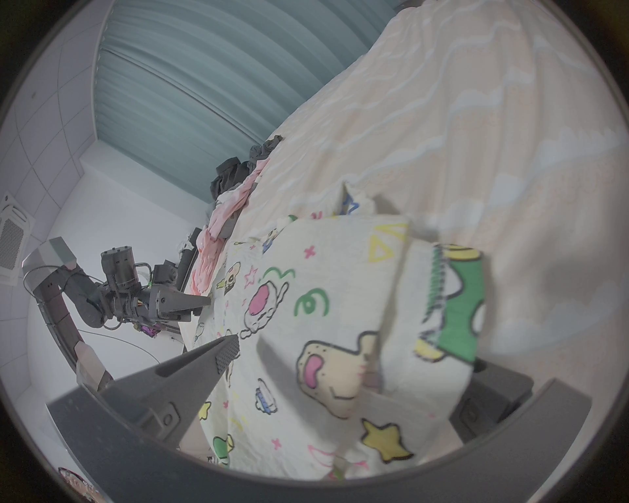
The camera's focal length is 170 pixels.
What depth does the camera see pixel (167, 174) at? 1909 mm
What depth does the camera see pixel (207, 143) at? 1482 mm
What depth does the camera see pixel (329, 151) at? 220 mm
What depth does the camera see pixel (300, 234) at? 129 mm
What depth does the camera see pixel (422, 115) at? 112 mm
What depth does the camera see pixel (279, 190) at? 308 mm
